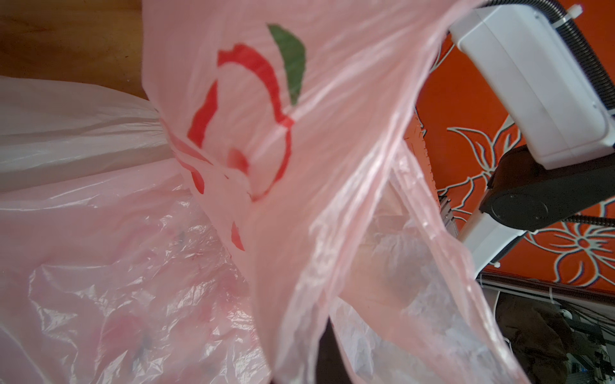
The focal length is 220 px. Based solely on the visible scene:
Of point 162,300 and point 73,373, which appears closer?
point 73,373

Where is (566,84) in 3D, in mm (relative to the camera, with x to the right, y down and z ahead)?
(237, -87, 199)

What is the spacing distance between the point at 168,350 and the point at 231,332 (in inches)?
2.75

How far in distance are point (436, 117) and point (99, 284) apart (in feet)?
2.635

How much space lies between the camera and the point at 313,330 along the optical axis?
0.249 ft

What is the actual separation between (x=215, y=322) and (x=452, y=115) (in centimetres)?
73.7

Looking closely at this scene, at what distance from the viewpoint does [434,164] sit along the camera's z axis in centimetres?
72.6

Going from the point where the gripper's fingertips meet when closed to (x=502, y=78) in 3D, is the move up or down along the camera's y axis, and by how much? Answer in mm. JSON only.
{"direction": "up", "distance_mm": 152}

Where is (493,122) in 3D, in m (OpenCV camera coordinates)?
(0.484, -0.158, 0.572)

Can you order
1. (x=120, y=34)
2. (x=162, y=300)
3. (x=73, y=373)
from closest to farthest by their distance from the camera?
(x=73, y=373)
(x=162, y=300)
(x=120, y=34)

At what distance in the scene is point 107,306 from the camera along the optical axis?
22.0 cm

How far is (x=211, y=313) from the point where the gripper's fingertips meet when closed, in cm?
25.3

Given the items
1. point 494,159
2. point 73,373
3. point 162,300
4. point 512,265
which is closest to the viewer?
point 73,373

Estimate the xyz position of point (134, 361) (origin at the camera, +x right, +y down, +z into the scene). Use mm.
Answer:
(-183, 170, 222)

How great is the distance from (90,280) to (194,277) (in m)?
0.097

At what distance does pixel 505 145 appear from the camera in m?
0.573

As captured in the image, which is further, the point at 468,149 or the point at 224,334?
the point at 468,149

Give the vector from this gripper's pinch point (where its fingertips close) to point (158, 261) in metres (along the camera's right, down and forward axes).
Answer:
(-0.182, 0.034, 0.160)

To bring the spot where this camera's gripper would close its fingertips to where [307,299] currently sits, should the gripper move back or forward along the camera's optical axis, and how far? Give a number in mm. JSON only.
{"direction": "back", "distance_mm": 32}

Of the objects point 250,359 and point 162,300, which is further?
point 250,359

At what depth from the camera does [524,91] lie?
0.714 feet

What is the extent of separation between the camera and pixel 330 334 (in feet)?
0.233

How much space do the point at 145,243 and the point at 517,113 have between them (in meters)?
0.430

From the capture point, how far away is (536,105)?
21.9 cm

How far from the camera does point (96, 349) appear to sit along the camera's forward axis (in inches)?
8.13

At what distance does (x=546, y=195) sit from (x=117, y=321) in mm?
485

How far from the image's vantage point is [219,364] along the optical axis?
272 millimetres
